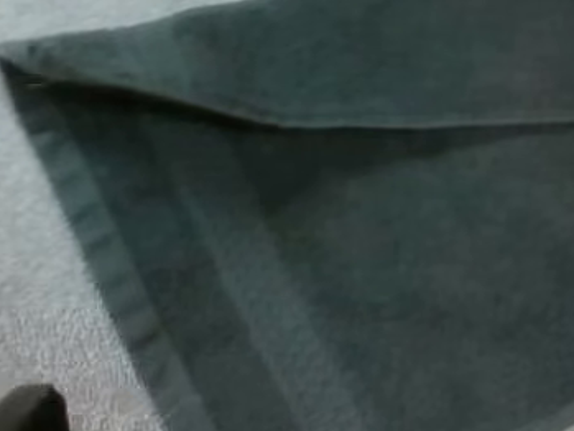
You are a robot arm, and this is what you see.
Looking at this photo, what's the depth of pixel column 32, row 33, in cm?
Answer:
about 43.1 cm
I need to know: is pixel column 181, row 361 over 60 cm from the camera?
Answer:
nope
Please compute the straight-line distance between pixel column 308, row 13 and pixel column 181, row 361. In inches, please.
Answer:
about 6.3 in
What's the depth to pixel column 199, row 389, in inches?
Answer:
about 15.7 in
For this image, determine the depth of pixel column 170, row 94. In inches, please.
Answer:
about 16.8 in
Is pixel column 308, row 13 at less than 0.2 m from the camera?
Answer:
nope
